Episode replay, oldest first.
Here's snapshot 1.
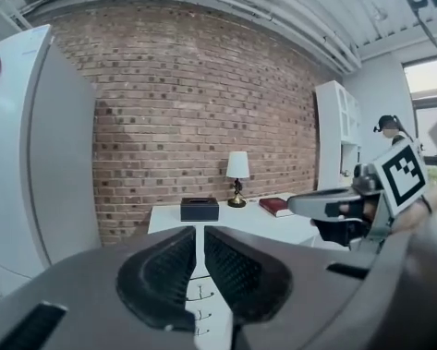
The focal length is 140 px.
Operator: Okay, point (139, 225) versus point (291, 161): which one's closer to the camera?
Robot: point (139, 225)
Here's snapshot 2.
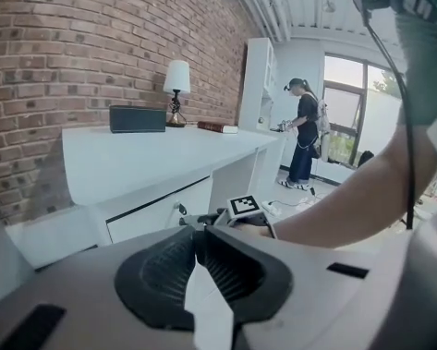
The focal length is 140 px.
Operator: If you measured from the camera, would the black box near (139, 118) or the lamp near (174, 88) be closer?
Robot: the black box
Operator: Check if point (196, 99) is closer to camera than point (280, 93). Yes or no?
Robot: yes
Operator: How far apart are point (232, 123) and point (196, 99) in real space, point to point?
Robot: approx. 0.78 metres
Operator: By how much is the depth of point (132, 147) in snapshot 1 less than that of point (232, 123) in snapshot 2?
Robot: 0.92 metres
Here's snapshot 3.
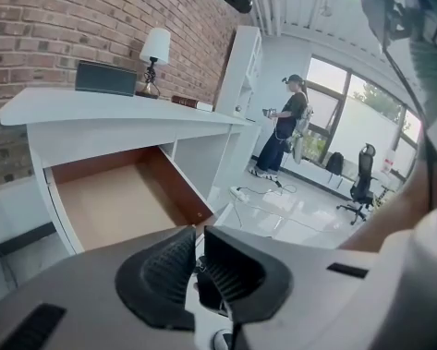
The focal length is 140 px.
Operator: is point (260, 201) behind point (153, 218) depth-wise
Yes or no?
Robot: yes
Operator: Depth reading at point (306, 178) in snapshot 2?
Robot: approx. 2.06 metres
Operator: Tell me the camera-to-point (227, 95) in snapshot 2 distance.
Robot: approx. 1.38 metres
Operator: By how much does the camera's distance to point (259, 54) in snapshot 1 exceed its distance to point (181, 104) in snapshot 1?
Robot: approx. 0.18 metres
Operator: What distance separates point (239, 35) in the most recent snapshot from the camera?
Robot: approx. 1.18 metres
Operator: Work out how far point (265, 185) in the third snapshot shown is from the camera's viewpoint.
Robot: approx. 1.92 metres
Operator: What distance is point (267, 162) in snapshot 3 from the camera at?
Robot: approx. 2.10 metres
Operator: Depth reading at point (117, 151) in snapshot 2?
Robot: approx. 0.24 metres
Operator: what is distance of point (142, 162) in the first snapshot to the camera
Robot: approx. 0.80 metres
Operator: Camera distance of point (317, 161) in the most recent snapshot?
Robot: approx. 2.73 metres
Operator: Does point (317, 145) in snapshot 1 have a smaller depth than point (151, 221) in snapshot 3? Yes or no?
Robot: no
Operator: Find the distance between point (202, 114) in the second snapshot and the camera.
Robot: approx. 1.11 metres
